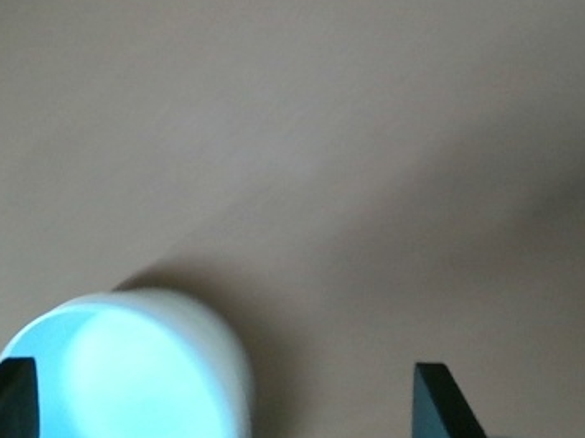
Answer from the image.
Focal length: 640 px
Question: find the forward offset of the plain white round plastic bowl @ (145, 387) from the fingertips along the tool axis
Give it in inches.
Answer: 5.8 in

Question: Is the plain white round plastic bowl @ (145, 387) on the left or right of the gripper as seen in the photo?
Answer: left

